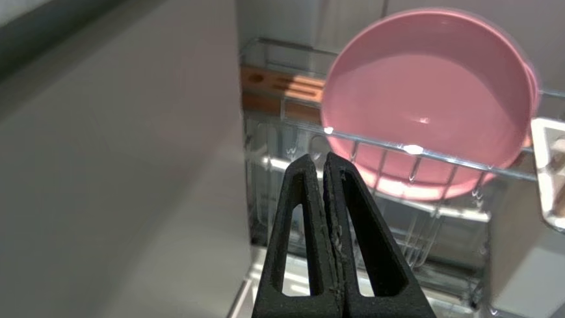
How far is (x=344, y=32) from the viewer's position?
2.022ft

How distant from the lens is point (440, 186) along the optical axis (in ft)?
1.56

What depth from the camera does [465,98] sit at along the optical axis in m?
0.47

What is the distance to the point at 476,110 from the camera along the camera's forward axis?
0.47m

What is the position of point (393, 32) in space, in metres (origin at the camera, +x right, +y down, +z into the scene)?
(0.119, -0.137, 0.464)

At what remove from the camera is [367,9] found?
0.58 m

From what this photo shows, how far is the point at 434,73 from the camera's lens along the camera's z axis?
473 millimetres

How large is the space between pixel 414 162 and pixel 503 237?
139 millimetres

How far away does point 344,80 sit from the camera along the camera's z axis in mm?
491

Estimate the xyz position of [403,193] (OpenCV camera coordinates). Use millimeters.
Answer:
(140, 40, 488)

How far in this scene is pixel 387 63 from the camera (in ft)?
1.58

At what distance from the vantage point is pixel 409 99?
488mm

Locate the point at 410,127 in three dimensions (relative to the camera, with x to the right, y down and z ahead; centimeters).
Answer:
(14.9, -3.6, 49.3)
